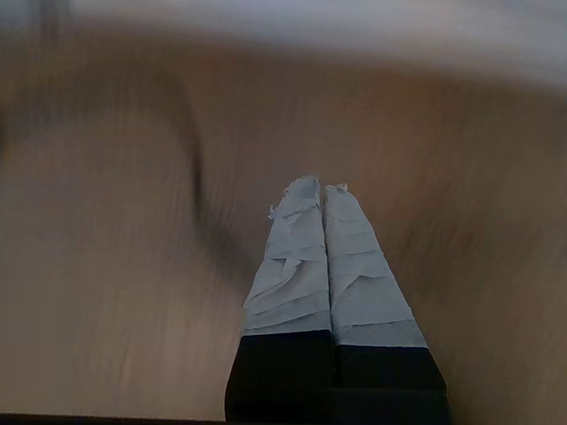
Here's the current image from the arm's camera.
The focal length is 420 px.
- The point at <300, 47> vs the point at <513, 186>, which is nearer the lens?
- the point at <300, 47>
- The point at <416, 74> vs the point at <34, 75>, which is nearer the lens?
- the point at <34, 75>
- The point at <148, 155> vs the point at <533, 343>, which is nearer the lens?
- the point at <148, 155>
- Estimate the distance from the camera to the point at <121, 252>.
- 0.585 m
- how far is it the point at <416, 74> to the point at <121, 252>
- 0.496 m
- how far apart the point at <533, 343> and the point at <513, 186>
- 0.302 m
